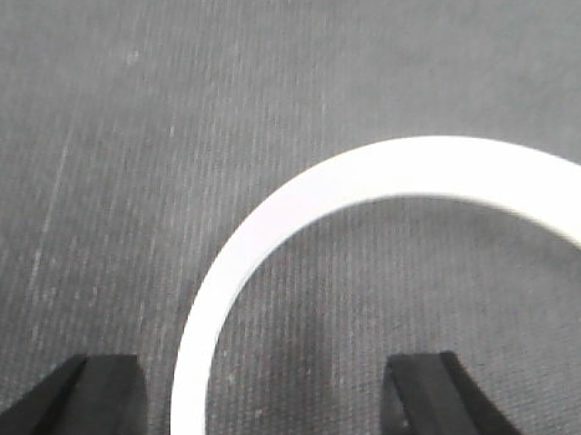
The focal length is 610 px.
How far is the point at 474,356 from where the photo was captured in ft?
0.632

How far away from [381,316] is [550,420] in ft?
0.188

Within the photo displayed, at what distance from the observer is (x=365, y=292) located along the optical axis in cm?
19.6

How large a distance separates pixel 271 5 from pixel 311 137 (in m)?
0.062

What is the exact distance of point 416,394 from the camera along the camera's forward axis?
92 millimetres

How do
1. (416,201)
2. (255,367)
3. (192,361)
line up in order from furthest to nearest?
(416,201), (255,367), (192,361)

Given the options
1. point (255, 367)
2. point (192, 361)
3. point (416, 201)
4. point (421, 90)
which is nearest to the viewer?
point (192, 361)

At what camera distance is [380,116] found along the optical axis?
22.7cm

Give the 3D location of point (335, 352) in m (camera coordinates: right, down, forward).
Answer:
(0.014, 0.041, 0.187)

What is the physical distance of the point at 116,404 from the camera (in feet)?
0.287

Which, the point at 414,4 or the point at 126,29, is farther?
the point at 414,4

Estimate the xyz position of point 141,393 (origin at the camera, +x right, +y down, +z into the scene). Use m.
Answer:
(-0.024, 0.029, 0.098)

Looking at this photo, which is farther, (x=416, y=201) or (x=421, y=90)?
(x=421, y=90)

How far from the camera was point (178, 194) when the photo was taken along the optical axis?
0.202 m

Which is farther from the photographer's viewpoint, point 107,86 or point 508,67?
point 508,67

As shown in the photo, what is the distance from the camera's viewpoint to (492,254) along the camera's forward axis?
208mm

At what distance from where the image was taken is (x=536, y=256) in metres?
0.211

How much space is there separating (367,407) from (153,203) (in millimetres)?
93

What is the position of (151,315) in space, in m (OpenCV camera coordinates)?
(-0.042, 0.030, 0.184)

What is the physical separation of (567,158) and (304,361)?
0.125 meters

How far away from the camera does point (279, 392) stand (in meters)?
0.179

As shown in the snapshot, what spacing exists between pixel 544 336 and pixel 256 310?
0.299ft

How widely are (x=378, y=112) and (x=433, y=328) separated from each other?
0.267 feet
